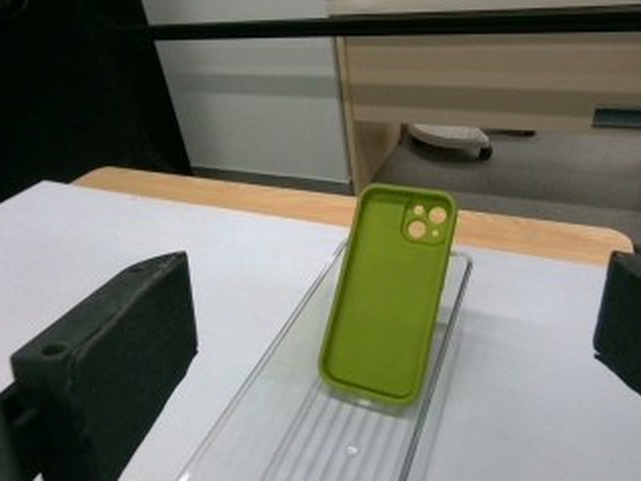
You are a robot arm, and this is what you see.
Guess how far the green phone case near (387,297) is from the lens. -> ~0.312 m
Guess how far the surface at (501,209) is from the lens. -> ~1.556 m
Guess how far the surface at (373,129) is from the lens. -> ~1.774 m
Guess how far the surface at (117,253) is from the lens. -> ~0.507 m
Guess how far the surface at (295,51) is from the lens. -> ~1.484 m
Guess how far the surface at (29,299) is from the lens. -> ~0.460 m
